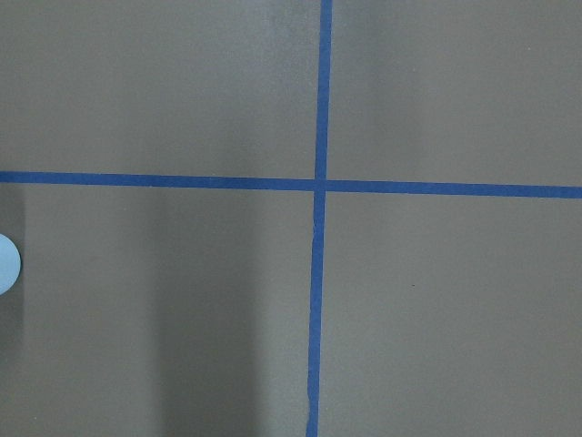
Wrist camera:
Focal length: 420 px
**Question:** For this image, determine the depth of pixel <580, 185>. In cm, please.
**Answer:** 36.1 cm

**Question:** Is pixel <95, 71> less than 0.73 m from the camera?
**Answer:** yes

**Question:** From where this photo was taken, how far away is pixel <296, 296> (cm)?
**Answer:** 36.6 cm

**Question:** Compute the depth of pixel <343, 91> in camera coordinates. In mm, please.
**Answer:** 365 mm

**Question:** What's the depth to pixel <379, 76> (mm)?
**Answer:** 365 mm

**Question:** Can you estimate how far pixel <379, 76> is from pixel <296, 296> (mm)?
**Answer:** 205 mm

